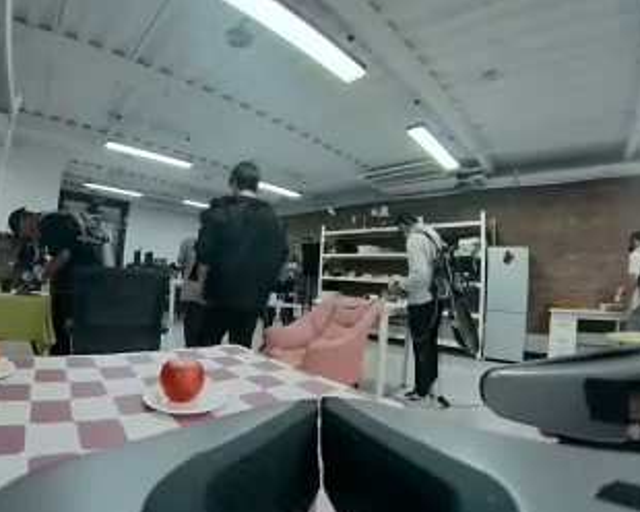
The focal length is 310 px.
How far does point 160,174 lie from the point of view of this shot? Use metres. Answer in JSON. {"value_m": 5.18}
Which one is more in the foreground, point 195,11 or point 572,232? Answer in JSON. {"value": "point 195,11"}
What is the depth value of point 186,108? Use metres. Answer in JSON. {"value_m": 3.30}
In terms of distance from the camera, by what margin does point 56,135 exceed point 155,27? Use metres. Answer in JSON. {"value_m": 1.24}
